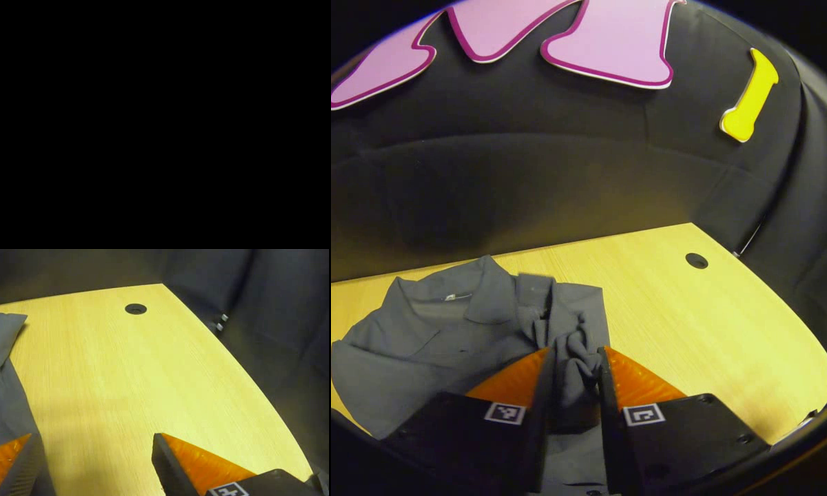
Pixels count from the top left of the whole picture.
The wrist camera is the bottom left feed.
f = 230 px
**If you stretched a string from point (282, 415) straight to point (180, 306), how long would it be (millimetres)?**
568 millimetres.

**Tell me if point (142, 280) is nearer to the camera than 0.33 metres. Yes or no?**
No.

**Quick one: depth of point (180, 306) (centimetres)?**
59.9 centimetres.

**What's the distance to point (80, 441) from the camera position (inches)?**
11.5 inches.

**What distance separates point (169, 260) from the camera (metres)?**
0.600 metres.

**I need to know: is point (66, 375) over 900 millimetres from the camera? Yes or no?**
No.

